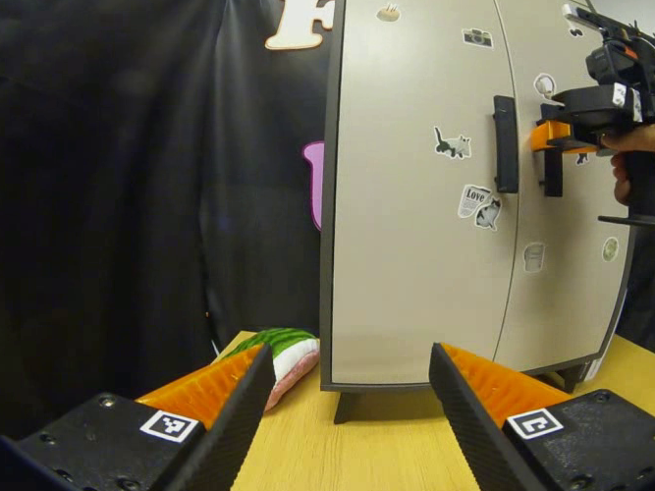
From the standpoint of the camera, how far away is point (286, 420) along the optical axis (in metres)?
0.493

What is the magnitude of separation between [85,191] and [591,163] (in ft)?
2.962

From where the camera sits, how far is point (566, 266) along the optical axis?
373mm

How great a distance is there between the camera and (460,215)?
375 mm

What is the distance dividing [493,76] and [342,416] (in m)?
0.682

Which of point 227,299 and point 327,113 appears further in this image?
point 227,299

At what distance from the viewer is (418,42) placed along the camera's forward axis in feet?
1.088

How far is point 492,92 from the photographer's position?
13.22 inches

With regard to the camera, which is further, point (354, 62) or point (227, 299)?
point (227, 299)

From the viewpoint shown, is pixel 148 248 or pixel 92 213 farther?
pixel 148 248

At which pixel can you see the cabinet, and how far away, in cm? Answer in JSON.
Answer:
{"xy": [410, 246], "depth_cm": 39.0}

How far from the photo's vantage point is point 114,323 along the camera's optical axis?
58.6 centimetres

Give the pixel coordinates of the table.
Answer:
(331, 472)

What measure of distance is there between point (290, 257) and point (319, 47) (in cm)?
68.1

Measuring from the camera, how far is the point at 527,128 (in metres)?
0.339

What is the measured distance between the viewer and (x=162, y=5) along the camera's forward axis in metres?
0.474

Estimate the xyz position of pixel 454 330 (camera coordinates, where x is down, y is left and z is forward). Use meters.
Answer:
(0.143, -0.178, 0.412)

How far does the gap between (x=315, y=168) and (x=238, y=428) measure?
771 millimetres

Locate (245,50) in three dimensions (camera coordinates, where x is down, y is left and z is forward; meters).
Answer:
(-0.642, 0.260, 0.739)
